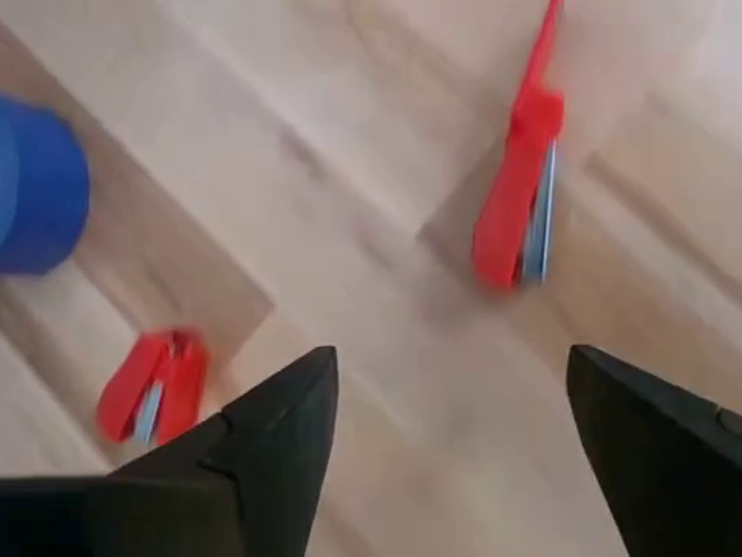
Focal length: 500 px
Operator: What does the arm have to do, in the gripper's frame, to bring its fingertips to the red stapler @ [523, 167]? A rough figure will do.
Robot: 2cm right; 4cm up; 3cm forward
